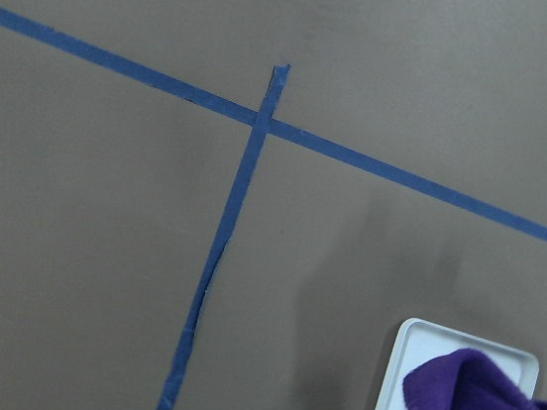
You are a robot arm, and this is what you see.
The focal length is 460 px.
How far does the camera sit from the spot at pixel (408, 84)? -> I'd estimate 0.316 m.
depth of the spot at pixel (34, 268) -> I'd estimate 0.264 m.
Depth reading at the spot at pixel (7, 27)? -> The depth is 0.263 m.
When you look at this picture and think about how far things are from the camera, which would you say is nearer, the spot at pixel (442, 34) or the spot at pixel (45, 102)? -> The spot at pixel (45, 102) sits closer.
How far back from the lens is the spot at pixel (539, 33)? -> Close to 0.339 m.
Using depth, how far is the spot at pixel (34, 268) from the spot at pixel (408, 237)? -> It comes to 0.235 m.
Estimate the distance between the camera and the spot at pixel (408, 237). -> The spot at pixel (408, 237) sits about 0.314 m away.
